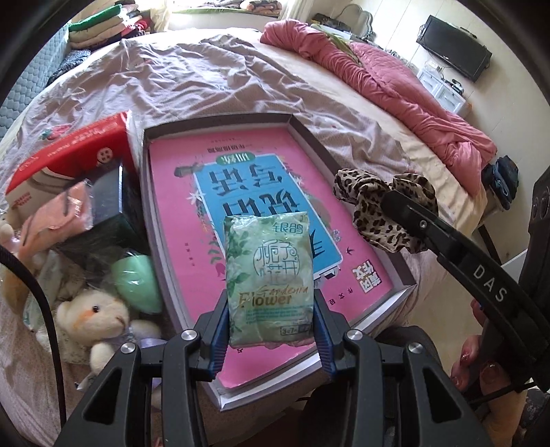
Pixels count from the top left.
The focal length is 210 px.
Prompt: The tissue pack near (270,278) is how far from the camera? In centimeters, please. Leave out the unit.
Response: 10.1

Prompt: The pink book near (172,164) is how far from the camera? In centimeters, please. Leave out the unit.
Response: 21.7

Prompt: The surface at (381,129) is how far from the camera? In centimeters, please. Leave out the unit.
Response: 36.7

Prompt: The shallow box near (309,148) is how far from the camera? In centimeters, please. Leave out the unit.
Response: 28.3

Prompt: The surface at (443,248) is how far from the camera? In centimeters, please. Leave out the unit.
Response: 7.6

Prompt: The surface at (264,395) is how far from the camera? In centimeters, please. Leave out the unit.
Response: 11.4

